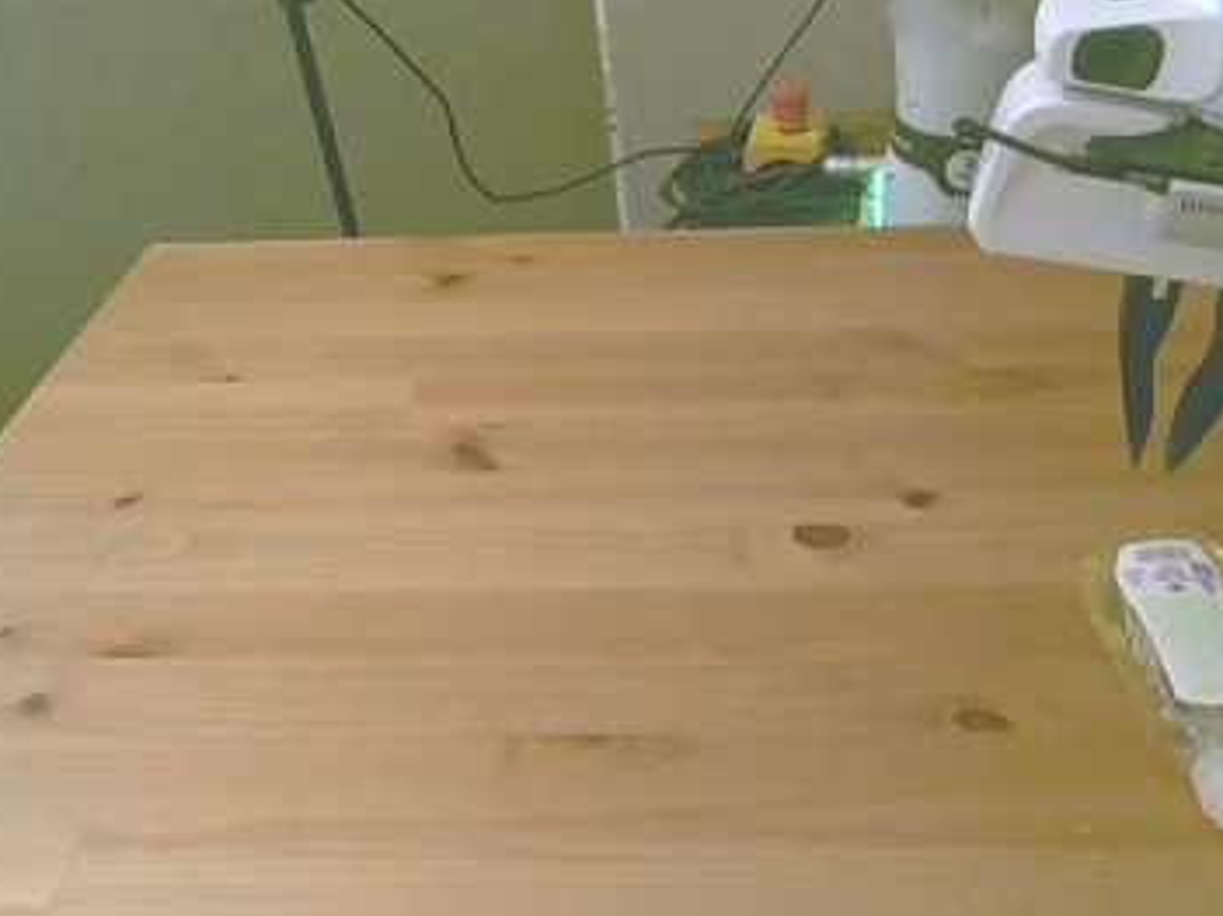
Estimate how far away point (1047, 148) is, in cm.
53.0
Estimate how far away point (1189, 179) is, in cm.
52.9
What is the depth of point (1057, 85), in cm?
50.3
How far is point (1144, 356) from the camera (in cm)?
57.6
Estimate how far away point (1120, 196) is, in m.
0.54
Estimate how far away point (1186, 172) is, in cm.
52.8
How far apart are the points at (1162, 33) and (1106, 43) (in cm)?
1.9
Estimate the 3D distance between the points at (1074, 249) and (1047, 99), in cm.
6.8
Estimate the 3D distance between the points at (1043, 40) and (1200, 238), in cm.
10.5
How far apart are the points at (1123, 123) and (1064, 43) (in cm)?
3.9
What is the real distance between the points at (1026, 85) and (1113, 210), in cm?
6.2
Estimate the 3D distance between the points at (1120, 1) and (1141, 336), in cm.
14.2
